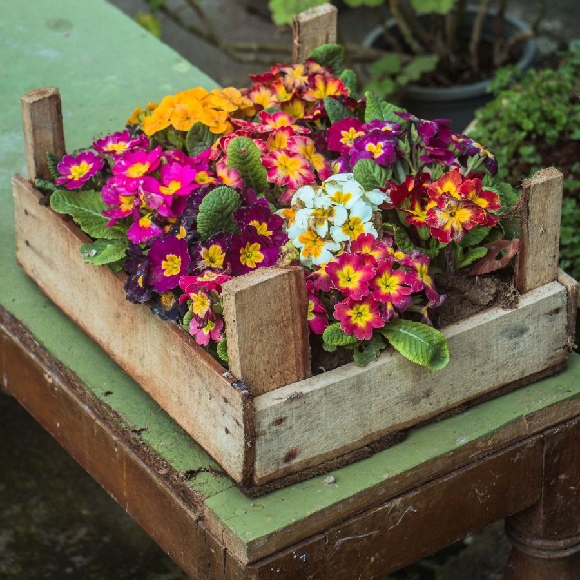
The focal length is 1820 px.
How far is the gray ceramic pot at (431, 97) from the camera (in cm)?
270.6
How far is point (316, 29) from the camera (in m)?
1.710
